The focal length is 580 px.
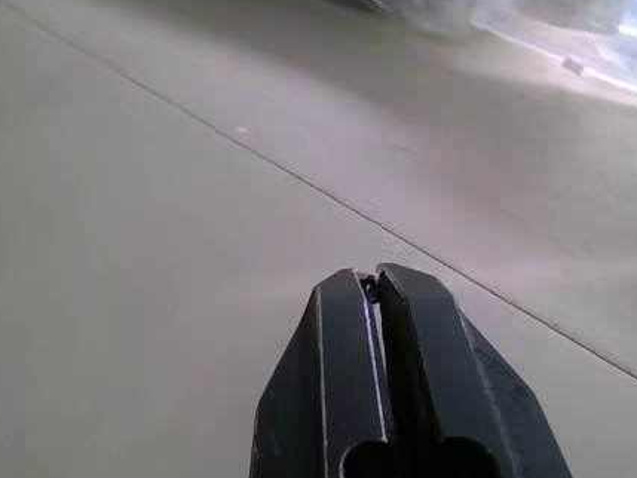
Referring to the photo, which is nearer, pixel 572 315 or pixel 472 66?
pixel 572 315

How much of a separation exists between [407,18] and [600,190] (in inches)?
7.17

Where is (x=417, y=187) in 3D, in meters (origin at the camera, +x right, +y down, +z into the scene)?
(0.049, -0.025, 0.289)

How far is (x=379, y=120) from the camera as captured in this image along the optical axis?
1.074ft

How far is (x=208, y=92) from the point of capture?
331 millimetres

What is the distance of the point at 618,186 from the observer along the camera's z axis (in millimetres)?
304

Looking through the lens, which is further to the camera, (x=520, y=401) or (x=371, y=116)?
(x=371, y=116)

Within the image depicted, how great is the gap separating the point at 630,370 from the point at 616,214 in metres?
0.102

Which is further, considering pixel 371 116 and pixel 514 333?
pixel 371 116

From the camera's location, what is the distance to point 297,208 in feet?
0.884

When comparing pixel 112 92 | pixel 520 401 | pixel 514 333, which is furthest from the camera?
pixel 112 92

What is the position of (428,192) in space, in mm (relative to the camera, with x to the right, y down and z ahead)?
(53, -22, 287)

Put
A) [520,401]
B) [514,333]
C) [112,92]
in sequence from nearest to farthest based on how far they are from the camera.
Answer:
1. [520,401]
2. [514,333]
3. [112,92]

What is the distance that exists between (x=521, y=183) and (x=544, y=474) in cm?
25.8

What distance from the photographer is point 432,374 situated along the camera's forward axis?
2.54 inches

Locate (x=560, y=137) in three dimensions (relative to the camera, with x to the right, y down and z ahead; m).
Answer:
(0.135, -0.057, 0.330)

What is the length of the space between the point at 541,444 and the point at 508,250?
209 mm

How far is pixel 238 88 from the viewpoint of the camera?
0.339 meters

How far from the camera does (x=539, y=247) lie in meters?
0.264

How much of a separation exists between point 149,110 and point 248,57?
0.083m

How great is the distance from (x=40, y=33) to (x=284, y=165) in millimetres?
199

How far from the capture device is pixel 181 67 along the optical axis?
35.0cm

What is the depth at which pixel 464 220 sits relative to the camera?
274mm
